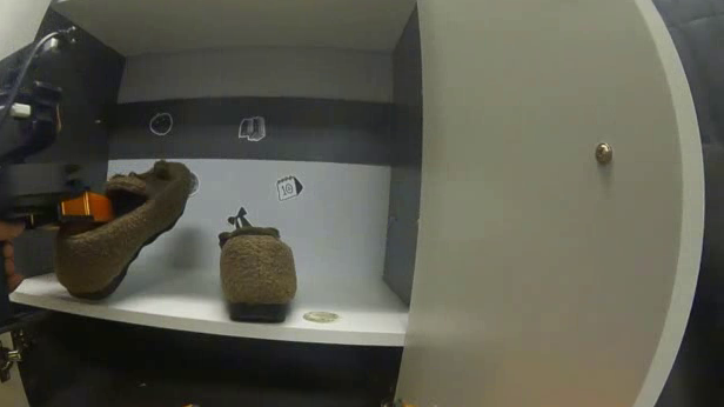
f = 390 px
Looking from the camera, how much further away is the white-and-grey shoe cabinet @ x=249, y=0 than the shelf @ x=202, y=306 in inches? 3.1 in.
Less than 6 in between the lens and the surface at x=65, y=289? No.
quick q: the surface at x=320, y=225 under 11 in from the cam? No.
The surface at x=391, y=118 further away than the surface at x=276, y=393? Yes.
